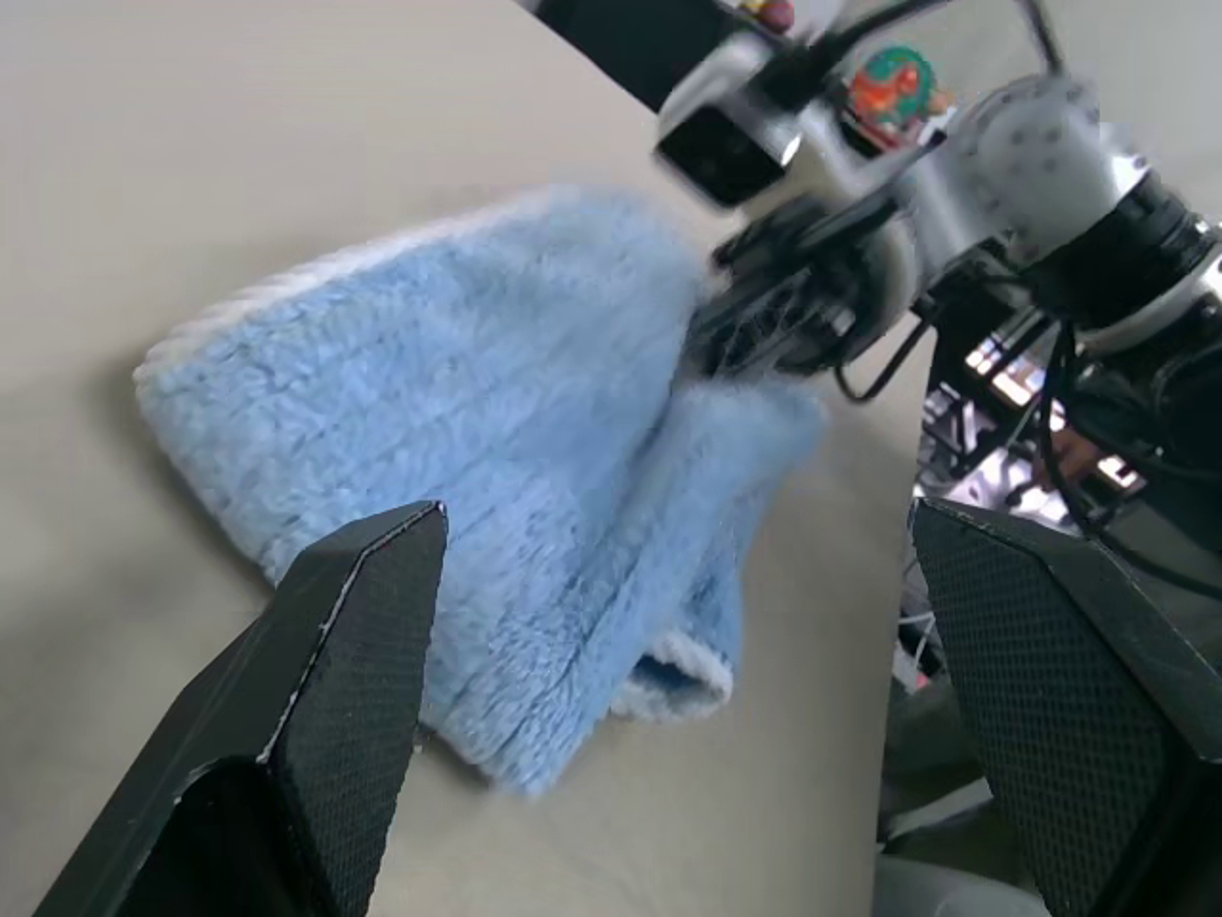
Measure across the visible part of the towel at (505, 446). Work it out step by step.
Physical span ≈ 14.0 cm
Edges: (346, 251), (716, 707)
Apparent span = √((716 − 346)² + (707 − 251)²) = 587 px
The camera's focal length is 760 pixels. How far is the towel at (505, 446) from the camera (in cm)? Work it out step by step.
Distance from the camera = focal length × physical span ÷ apparent span = 760 × 14.0 ÷ 587 = 18.1 cm
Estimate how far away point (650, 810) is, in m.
0.177
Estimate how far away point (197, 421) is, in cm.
14.9
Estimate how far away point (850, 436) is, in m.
0.397
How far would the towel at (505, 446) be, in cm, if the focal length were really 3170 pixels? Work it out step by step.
Distance from the camera = focal length × physical span ÷ apparent span = 3170 × 14.0 ÷ 587 = 75.6 cm
